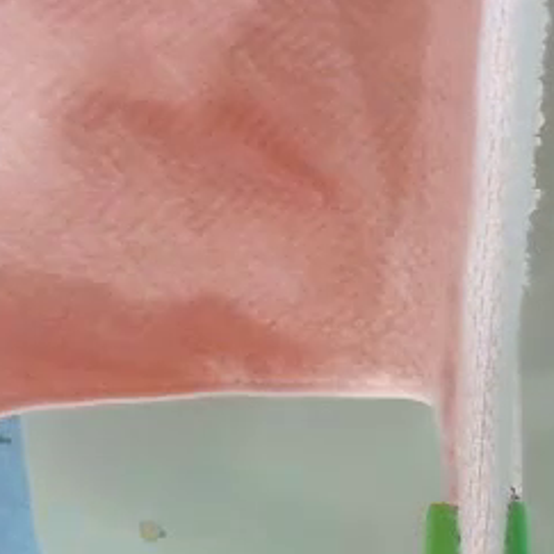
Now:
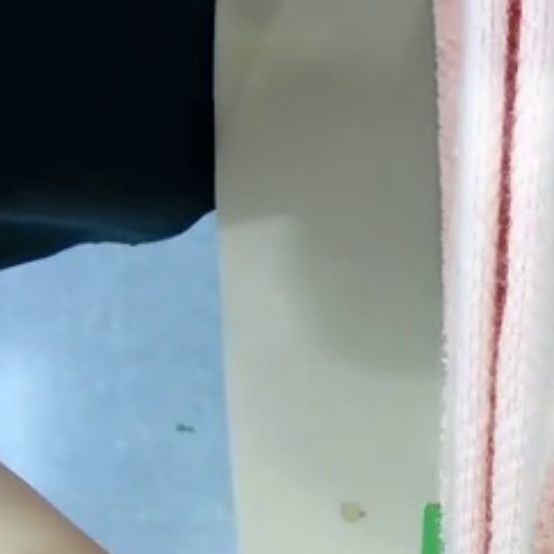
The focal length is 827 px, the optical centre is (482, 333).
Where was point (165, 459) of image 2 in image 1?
out of view
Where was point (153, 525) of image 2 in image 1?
out of view
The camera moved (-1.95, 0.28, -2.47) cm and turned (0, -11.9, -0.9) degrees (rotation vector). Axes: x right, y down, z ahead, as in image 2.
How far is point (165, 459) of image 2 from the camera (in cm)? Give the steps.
Same point in image 1: out of view, so can't triangulate
Depth by eye ≈ 176.4 cm
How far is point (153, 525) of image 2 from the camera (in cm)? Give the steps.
Same point in image 1: out of view, so can't triangulate
Depth by eye ≈ 182.7 cm
